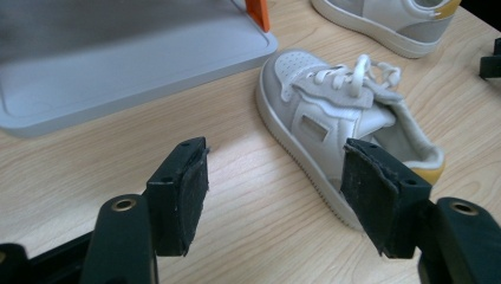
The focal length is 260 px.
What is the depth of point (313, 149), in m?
0.177
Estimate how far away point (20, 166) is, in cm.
17.2
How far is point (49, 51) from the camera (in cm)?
21.7
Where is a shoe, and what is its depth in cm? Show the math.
Location: (326, 104)
Edges: (294, 156), (395, 92)
Span in the image = √((395 − 294)² + (156 − 92)²) = 120 px
True span ≈ 7.9 cm
Distance from the camera = focal length × true span / span in the image = 260 × 7.9 / 120 = 17.1 cm
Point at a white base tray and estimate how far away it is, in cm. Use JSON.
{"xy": [98, 57], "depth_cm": 22.2}
